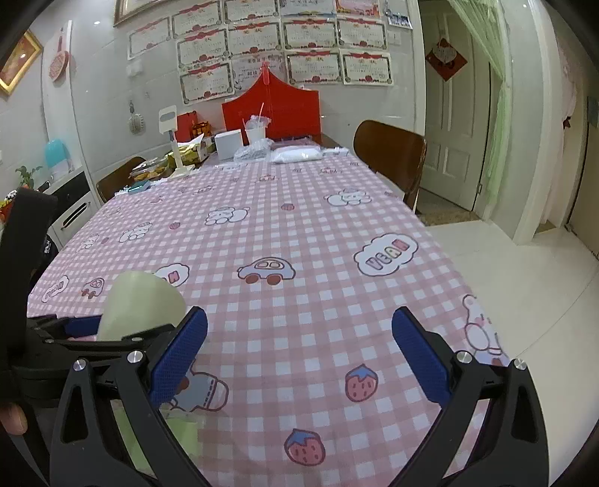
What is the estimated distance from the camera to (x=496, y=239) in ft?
4.454

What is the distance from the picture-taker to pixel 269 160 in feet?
2.085

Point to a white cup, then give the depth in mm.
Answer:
(255, 133), 721 mm

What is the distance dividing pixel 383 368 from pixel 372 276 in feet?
0.353

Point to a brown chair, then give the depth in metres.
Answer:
(389, 154), 0.657 metres

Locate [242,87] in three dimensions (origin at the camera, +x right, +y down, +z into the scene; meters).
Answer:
(-0.274, -0.774, 0.925)

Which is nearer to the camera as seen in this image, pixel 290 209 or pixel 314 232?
pixel 314 232

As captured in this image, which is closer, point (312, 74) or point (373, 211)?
point (373, 211)

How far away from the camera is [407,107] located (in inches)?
40.54

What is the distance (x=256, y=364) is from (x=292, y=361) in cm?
3.1

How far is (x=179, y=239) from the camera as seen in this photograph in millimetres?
344

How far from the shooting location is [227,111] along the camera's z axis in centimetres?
83.6

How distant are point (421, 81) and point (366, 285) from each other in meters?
1.347

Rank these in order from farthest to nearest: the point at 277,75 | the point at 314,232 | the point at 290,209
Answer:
the point at 277,75 > the point at 290,209 > the point at 314,232

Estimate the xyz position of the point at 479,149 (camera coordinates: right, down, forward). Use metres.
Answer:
(1.510, -0.798, 1.370)

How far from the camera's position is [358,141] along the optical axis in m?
0.832

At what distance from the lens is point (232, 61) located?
0.835 m

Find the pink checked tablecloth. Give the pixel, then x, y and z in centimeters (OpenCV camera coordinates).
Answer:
[300, 232], at (0.2, -1.7, 32.6)

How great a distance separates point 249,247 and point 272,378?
184 mm

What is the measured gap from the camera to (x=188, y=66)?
0.806m
